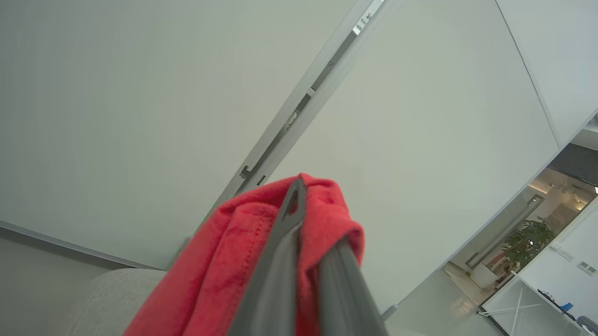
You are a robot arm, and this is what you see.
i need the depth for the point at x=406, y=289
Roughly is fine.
~107 centimeters.

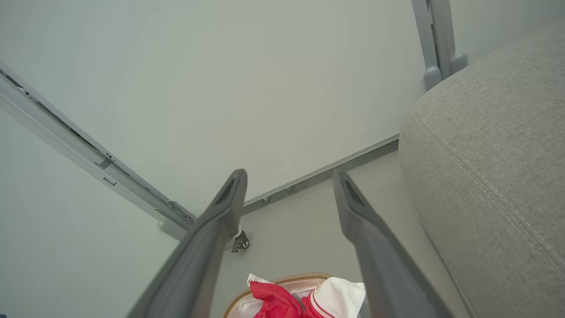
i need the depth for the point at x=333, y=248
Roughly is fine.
~60 centimeters.

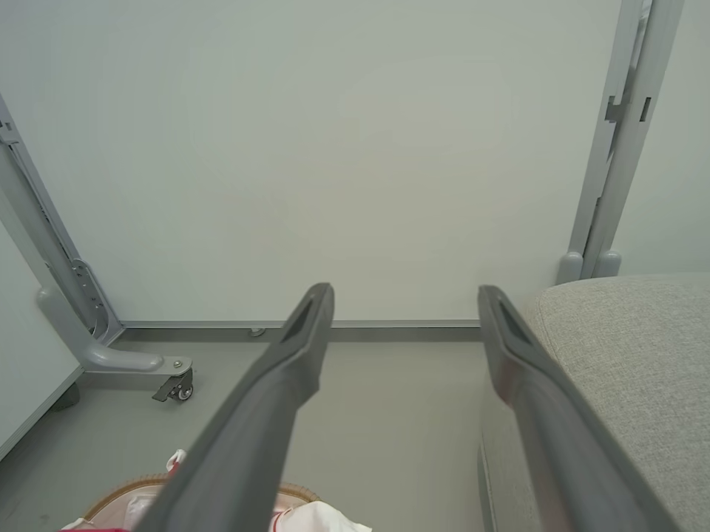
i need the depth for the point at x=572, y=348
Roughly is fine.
~30 centimeters.

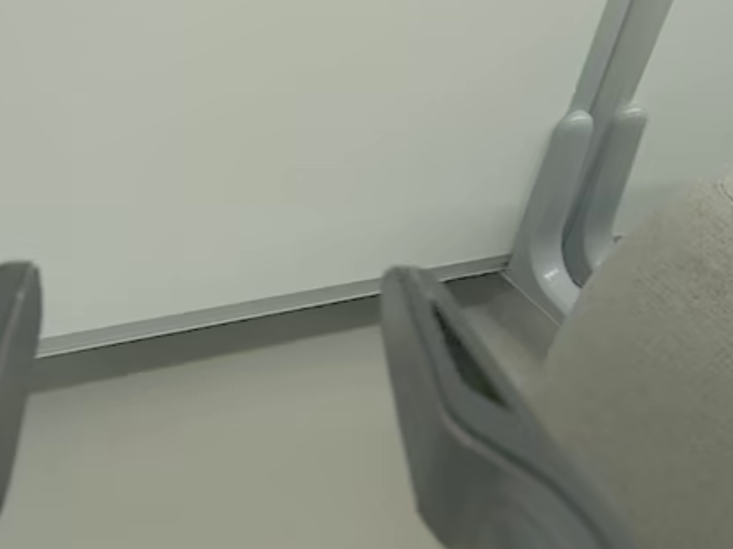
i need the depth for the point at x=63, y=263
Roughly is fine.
~62 centimeters.

